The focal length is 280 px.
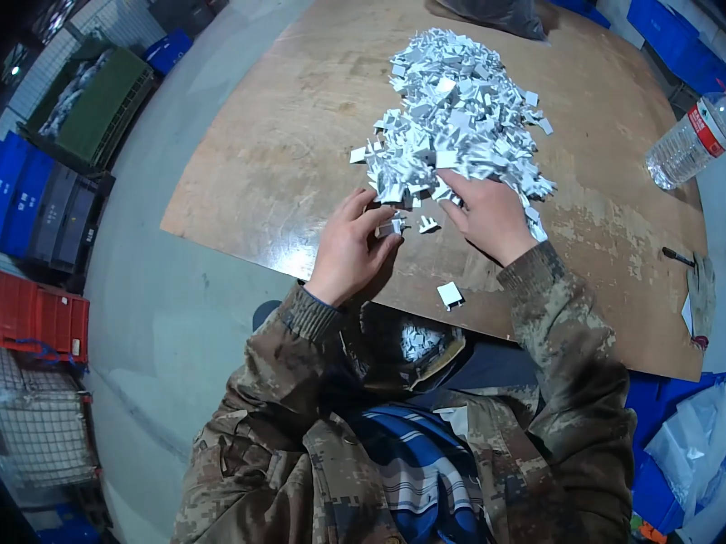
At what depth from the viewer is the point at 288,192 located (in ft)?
1.45

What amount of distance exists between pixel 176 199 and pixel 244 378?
1.401 ft

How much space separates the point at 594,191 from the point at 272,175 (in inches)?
22.43

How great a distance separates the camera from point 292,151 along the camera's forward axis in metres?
0.46

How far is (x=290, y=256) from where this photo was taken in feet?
1.36

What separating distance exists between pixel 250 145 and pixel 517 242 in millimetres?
503

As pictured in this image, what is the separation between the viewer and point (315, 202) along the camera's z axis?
428 millimetres

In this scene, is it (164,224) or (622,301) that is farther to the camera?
(164,224)

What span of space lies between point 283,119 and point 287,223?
0.775 feet

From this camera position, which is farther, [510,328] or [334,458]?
[510,328]

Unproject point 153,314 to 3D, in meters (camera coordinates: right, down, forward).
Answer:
(-1.212, 0.244, 1.260)

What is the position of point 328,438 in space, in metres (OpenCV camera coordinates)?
(-0.044, 0.201, 0.292)

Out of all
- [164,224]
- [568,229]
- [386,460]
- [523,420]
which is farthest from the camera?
[164,224]

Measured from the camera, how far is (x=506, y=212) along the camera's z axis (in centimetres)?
29.4

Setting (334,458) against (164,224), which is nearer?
(334,458)

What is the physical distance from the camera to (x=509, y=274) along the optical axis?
0.975 feet

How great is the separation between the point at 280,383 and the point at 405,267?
22.9cm

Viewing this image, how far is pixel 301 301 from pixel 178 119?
226.3 cm

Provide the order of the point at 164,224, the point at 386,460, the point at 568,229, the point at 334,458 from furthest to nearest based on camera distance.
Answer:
1. the point at 164,224
2. the point at 568,229
3. the point at 386,460
4. the point at 334,458

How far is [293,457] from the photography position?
264mm

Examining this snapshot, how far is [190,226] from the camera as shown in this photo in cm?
47.1

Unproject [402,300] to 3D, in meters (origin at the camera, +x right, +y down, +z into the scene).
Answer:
(0.052, 0.038, 0.367)

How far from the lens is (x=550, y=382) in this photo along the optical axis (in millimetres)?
277
